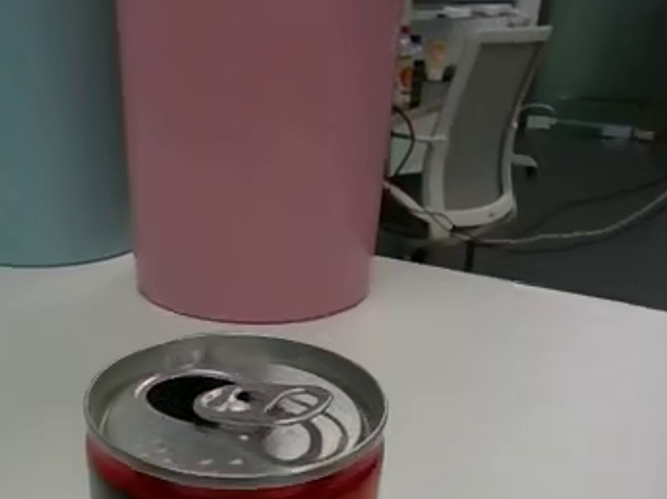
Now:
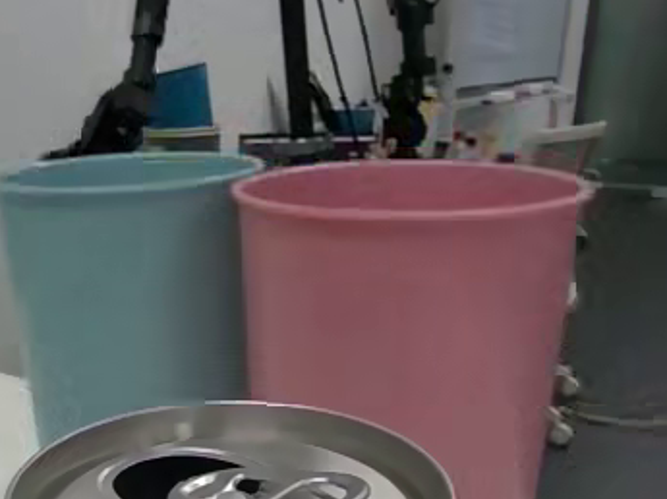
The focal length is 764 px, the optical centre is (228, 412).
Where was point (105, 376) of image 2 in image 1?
out of view
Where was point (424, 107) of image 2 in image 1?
hidden
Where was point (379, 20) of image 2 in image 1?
out of view
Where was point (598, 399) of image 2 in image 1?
hidden
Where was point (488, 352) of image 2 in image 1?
[320, 1]
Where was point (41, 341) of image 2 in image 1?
out of view
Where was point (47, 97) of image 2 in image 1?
out of view
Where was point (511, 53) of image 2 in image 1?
out of view
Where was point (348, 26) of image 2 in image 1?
out of view
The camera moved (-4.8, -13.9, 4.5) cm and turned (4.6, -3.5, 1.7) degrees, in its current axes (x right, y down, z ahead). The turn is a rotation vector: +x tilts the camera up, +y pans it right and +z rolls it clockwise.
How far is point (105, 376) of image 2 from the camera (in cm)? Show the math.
In image 1: out of view, so can't triangulate
Estimated depth: about 43.1 cm
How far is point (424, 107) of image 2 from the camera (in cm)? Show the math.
In image 1: hidden, so can't triangulate
Estimated depth: about 259.6 cm
